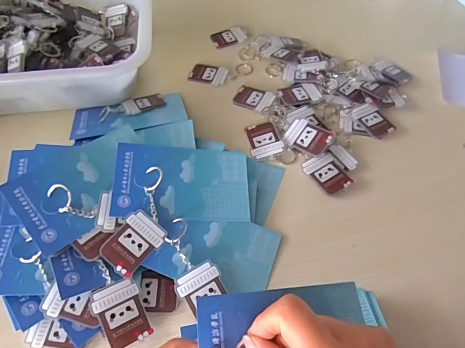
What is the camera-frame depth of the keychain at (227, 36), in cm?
54.1
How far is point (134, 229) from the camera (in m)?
0.321
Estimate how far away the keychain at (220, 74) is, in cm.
49.4
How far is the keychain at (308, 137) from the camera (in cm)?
40.9
